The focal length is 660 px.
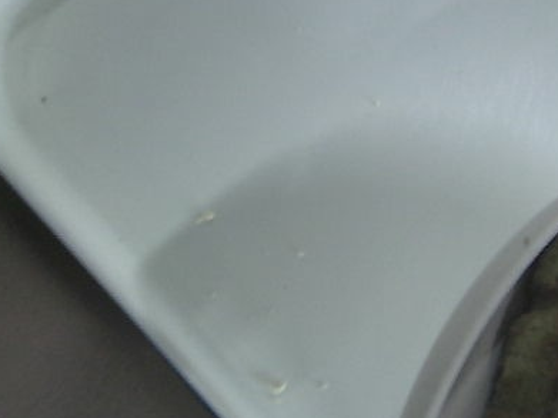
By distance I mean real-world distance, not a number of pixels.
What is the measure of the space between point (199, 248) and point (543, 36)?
139mm

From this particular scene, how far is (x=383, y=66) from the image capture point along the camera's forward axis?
204mm

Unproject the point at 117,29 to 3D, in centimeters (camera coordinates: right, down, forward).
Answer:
(-4.1, -4.6, 17.6)

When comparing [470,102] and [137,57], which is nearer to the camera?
[137,57]

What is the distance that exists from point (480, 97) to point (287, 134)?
70mm

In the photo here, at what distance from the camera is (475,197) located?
219mm

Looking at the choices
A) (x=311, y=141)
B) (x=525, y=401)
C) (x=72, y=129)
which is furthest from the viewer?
(x=311, y=141)

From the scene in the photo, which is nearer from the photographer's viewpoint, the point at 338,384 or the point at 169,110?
the point at 169,110

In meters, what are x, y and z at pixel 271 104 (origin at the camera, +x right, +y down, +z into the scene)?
(-0.002, -0.030, 0.192)

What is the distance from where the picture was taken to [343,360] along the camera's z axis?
0.204 meters

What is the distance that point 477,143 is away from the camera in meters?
0.218

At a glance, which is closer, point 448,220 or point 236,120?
point 236,120

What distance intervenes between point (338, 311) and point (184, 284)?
0.161 ft

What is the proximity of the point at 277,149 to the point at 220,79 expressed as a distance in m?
0.025

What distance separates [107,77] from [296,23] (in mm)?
56

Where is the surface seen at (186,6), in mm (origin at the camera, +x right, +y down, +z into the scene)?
(-25, -54, 182)

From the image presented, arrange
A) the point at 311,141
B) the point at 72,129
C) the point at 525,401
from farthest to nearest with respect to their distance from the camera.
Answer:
the point at 311,141 → the point at 72,129 → the point at 525,401

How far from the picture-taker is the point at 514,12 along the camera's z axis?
22.0cm

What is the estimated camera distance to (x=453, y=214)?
0.708 feet

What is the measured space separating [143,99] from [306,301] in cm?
7.4

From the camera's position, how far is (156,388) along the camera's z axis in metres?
0.186

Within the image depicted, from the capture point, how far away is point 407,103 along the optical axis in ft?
0.681

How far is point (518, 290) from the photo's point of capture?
157 mm
